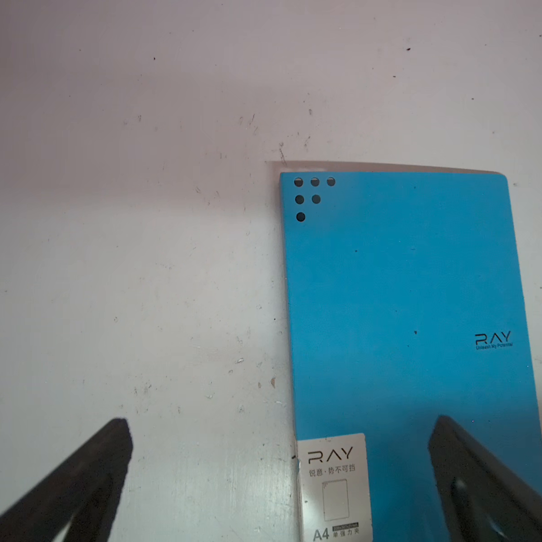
Q1. If the gripper slid straight sideways into the blue folder, which side of the blue folder, as the camera sees it, would take the hit, right or left?
A. left
B. right
A1. A.

Q2. To drop the blue folder out of the shot soonest, which way should the camera pan, right or left?
A. left
B. right
A2. A.

